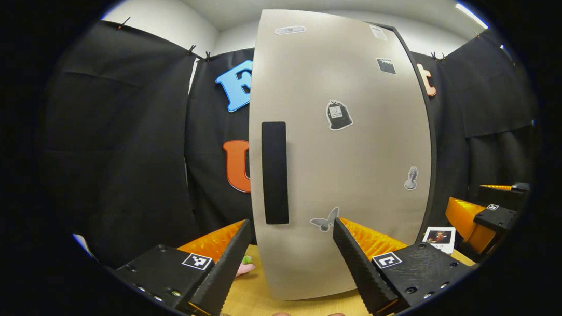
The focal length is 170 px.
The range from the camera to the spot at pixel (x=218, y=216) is 82.1 cm.
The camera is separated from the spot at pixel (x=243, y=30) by 138.1 cm.
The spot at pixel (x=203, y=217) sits 83.9 cm from the camera.
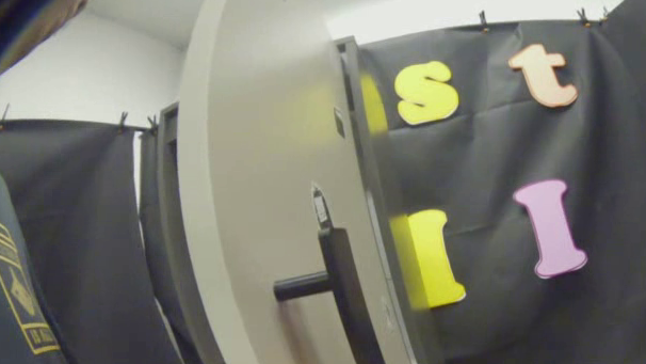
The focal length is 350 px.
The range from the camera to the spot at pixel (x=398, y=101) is 103.6 cm.
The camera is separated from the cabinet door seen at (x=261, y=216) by 16.1 cm.
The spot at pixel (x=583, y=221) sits 68.0 cm from the camera.
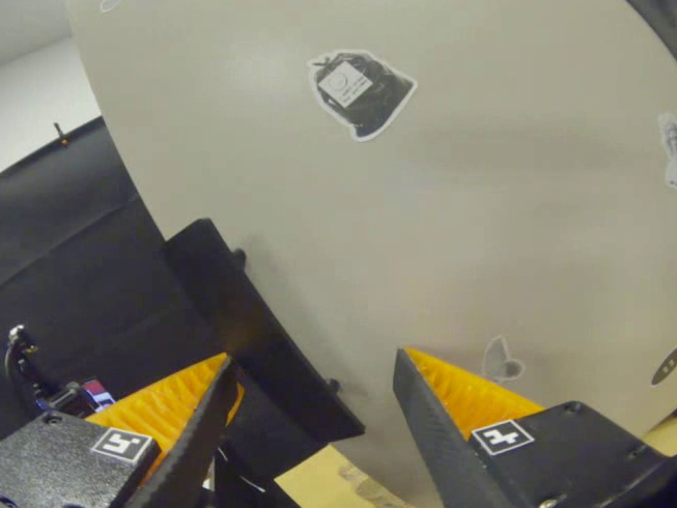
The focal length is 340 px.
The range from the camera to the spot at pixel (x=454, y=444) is 7.9 cm.
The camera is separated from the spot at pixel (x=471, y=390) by 10.5 cm.
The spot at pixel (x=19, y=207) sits 44.0 cm from the camera.
